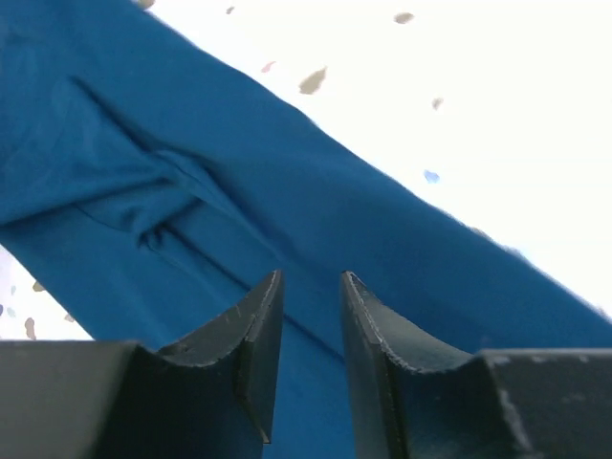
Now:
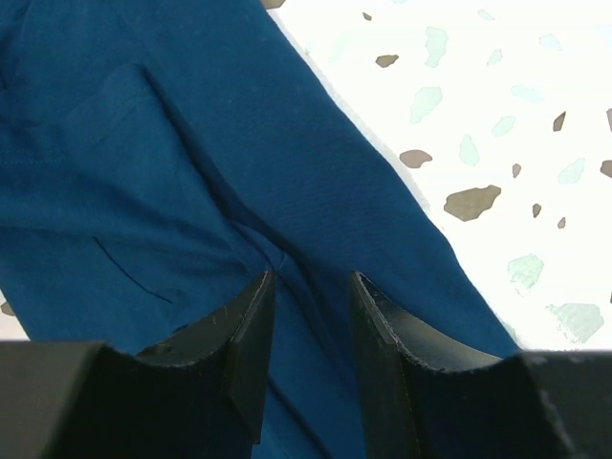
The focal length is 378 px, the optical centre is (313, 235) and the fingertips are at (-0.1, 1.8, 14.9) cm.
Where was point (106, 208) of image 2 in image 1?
[72, 180]
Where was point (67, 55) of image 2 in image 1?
[28, 87]
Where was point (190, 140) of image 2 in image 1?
[113, 110]
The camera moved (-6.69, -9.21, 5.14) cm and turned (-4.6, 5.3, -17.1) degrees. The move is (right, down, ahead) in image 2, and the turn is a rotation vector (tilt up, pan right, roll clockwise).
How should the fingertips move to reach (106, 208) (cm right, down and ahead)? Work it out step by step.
Match in image 1: (72, 180)
Lens distortion: small
Corrected for the turn = (72, 180) rotated by (4.6, -5.3, 17.1) degrees = (48, 64)
Disparity in y = 64 − 208 = -144 px
Pixels from centre = 64 − 235 = -171 px
Depth = (focal length × move down − pixels from centre × move ahead) / disparity = (378 × (-9.21) − (-171) × 5.14) / (-144) = (-3481.38 − (-878.94)) / (-144) = -2602.44 / (-144) = 18.1 cm
Right of the camera = (x − centre x) × depth / focal length = (106 − 313) × 18.1 / 378 = -9.9 cm
Down from the camera = (y − centre y) × depth / focal length = (208 − 235) × 18.1 / 378 = -1.3 cm
Offset = (right, down, depth) − fingertips = (-9.9, -1.3, 18.1) − (-0.1, 1.8, 14.9) = (-9.8, -3.1, 3.2) cm
Between the fingers? no
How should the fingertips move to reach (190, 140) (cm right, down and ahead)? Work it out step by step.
Match in image 1: (113, 110)
Lens distortion: small
Corrected for the turn = (113, 110) rotated by (4.6, -5.3, 17.1) degrees = (113, 4)
Disparity in y = 4 − 140 = -136 px
Pixels from centre = 4 − 235 = -231 px
Depth = (focal length × move down − pixels from centre × move ahead) / disparity = (378 × (-9.21) − (-231) × 5.14) / (-136) = (-3481.38 − (-1187.34)) / (-136) = -2294.04 / (-136) = 16.9 cm
Right of the camera = (x − centre x) × depth / focal length = (190 − 313) × 16.9 / 378 = -5.5 cm
Down from the camera = (y − centre y) × depth / focal length = (140 − 235) × 16.9 / 378 = -4.2 cm
Offset = (right, down, depth) − fingertips = (-5.5, -4.2, 16.9) − (-0.1, 1.8, 14.9) = (-5.4, -6.0, 2.0) cm
Between the fingers? no
